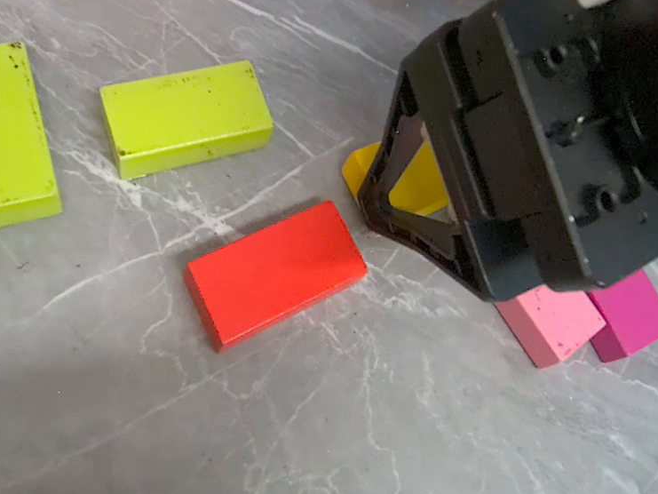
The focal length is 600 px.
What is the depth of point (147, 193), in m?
0.228
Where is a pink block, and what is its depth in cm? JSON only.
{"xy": [551, 319], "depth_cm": 23.0}
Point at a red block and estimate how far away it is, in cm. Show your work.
Position in the image: (285, 267)
Endpoints: (199, 310), (349, 233)
Size in the image = sqrt((349 - 199)^2 + (310 - 233)^2) = 169 px
Physical size ≈ 6.2 cm
Depth = focal length * physical size / size in the image = 600 * 6.2 / 169 = 22.0 cm
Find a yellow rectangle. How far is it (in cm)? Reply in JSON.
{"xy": [7, 182], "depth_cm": 20.1}
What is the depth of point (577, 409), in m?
0.236
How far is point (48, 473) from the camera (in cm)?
18.7
